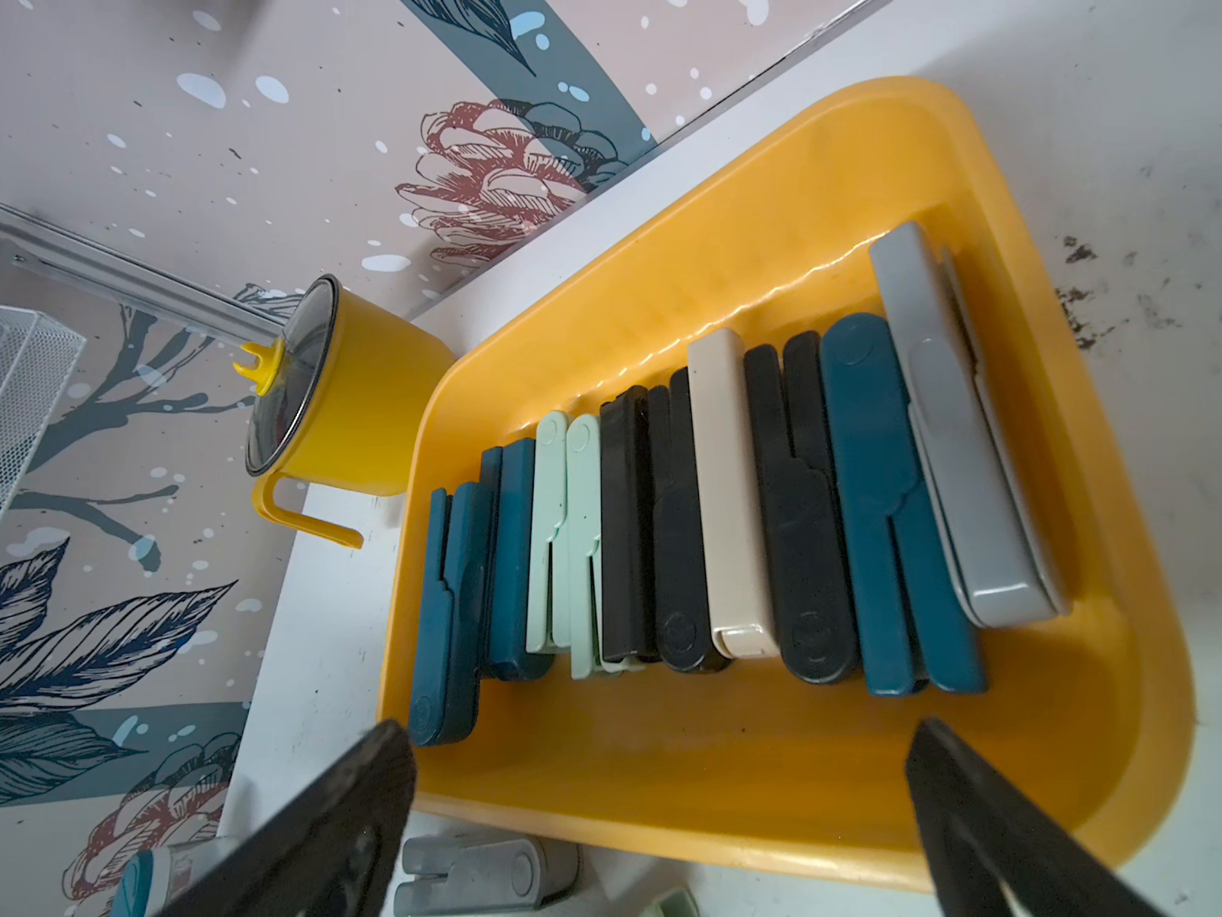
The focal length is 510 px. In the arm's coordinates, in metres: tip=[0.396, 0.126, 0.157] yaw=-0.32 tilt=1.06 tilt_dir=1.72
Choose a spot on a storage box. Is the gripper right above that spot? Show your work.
Storage box: pixel (724, 238)
Where the gripper would land: (897, 727)
Gap right in the picture ≈ -0.029 m
Gap up in the picture ≈ 0.203 m
Picture right, in the arm's axes = (cos(yaw), sin(yaw)) = (cos(-0.32), sin(-0.32)) = (0.949, -0.315)
Picture up, in the arm's axes = (-sin(yaw), cos(yaw)) = (0.315, 0.949)
Move = gap right × picture right + gap up × picture up = -0.029 × (0.949, -0.315) + 0.203 × (0.315, 0.949) = (0.036, 0.202) m
Target = tip + move = (0.396, 0.126) + (0.036, 0.202) = (0.432, 0.328) m
Distance to move = √(0.036² + 0.202²) = 0.205 m
Lined up (within 0.02 m)? 0.205 ≥ 0.02, so no
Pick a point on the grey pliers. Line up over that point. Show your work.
Grey pliers: pixel (476, 870)
Where the gripper would land: (897, 727)
Gap right in the picture ≈ -0.223 m
Gap up in the picture ≈ -0.070 m
Picture right, in the arm's axes = (cos(yaw), sin(yaw)) = (cos(-0.32), sin(-0.32)) = (0.949, -0.315)
Picture up, in the arm's axes = (-sin(yaw), cos(yaw)) = (0.315, 0.949)
Move = gap right × picture right + gap up × picture up = -0.223 × (0.949, -0.315) + (-0.070) × (0.315, 0.949) = (-0.234, 0.004) m
Target = tip + move = (0.396, 0.126) + (-0.234, 0.004) = (0.162, 0.130) m
Distance to move = √((-0.234)² + 0.004²) = 0.234 m
Lined up to begin with (within 0.02 m)? 0.234 ≥ 0.02, so no
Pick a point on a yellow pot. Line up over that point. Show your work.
Yellow pot: pixel (350, 397)
Where the gripper would land: (897, 727)
Gap right in the picture ≈ -0.349 m
Gap up in the picture ≈ 0.213 m
Picture right, in the arm's axes = (cos(yaw), sin(yaw)) = (cos(-0.32), sin(-0.32)) = (0.949, -0.315)
Picture up, in the arm's axes = (-sin(yaw), cos(yaw)) = (0.315, 0.949)
Move = gap right × picture right + gap up × picture up = -0.349 × (0.949, -0.315) + 0.213 × (0.315, 0.949) = (-0.264, 0.312) m
Target = tip + move = (0.396, 0.126) + (-0.264, 0.312) = (0.132, 0.438) m
Distance to move = √((-0.264)² + 0.312²) = 0.409 m
Lined up to begin with (within 0.02 m)? 0.409 ≥ 0.02, so no
